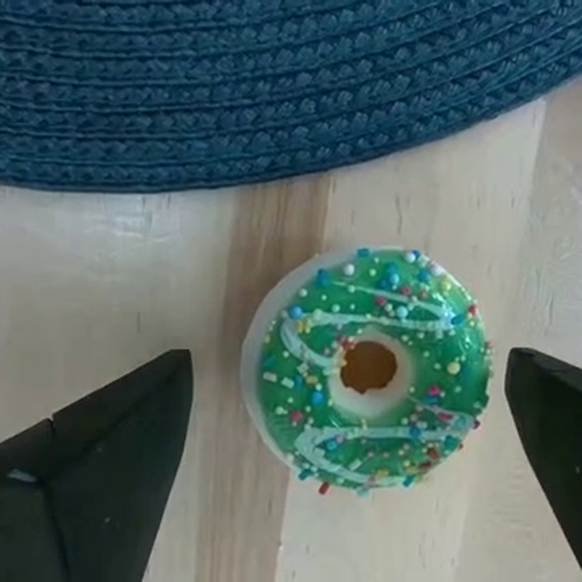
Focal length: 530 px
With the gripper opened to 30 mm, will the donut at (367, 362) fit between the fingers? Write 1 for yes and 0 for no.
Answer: 0
